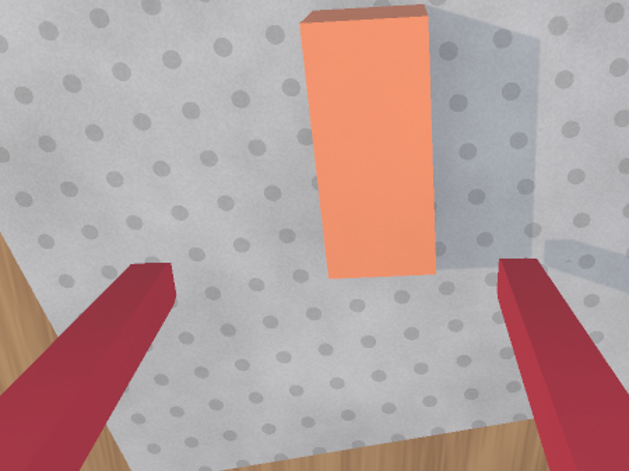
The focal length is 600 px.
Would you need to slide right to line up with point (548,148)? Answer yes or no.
Yes.
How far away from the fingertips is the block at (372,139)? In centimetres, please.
Estimated at 4.5 centimetres.
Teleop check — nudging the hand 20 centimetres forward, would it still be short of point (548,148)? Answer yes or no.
No.
